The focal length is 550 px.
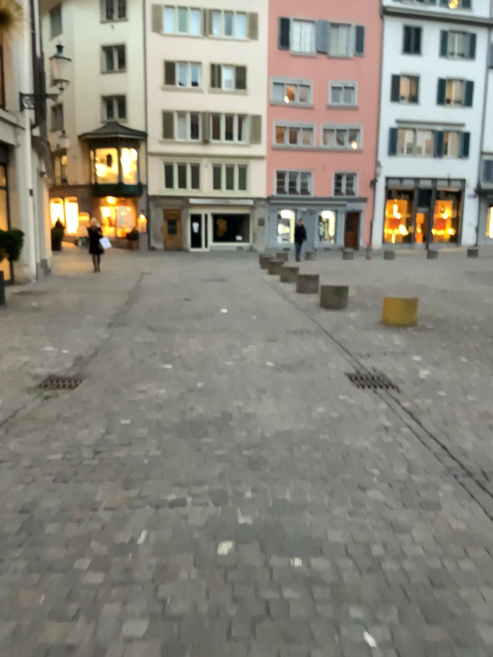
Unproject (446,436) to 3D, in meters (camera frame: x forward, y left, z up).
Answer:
(3.85, -1.41, -0.80)

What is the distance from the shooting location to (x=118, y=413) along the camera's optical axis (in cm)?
414

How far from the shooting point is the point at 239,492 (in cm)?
289

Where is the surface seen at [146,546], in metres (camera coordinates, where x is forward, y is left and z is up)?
(2.37, 0.42, -0.97)

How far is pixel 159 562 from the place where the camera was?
2.26 meters

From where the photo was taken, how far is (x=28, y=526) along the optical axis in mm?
2547

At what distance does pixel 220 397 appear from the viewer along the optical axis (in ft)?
15.0

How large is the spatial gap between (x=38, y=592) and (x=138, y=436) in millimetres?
1618

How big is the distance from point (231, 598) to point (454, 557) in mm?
1008

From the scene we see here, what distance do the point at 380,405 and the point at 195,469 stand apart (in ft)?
6.40

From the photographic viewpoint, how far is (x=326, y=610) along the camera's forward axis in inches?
78.7

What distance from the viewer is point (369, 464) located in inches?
131

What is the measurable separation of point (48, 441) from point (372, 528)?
7.02 feet

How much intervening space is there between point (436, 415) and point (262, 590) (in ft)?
8.63

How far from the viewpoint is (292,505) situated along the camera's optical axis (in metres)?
2.77

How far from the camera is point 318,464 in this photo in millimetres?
3291

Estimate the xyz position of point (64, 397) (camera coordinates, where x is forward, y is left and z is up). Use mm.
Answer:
(4555, 1495, -632)
